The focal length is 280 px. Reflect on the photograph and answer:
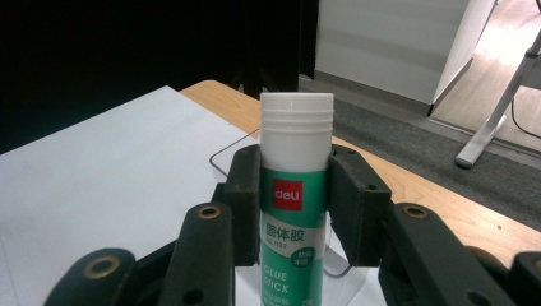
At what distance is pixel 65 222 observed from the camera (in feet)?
1.000

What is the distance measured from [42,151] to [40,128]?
1.495ft

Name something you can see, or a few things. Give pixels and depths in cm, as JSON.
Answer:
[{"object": "upright glue stick", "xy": [295, 196], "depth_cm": 9.1}]

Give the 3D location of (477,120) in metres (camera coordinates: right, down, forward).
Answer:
(1.095, -0.169, 1.449)

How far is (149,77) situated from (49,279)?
32.94 inches

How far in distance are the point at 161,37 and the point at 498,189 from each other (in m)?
1.417

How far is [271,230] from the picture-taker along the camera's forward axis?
9.3 cm

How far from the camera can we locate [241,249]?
0.249 feet

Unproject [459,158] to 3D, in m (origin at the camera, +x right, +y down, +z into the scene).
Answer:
(0.828, 0.027, 1.200)

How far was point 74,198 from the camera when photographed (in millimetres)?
331

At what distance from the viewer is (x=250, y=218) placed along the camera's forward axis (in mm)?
74

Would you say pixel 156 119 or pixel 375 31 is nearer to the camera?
pixel 156 119

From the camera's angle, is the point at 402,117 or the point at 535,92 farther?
the point at 535,92

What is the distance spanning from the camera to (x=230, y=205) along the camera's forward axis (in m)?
0.074

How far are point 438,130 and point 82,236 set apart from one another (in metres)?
1.545

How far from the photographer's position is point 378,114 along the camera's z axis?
1.538 m

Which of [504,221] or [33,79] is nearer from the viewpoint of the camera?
[504,221]

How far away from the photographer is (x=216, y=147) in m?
0.392
